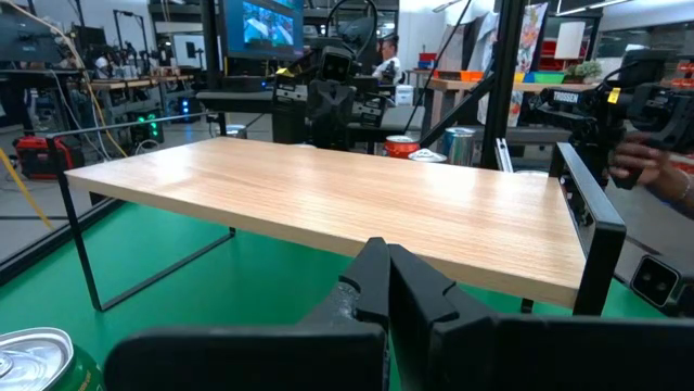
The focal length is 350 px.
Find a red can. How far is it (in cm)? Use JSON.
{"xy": [401, 146], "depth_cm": 59.5}
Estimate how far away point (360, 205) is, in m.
0.25
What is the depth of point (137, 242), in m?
0.53
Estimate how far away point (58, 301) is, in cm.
40.0
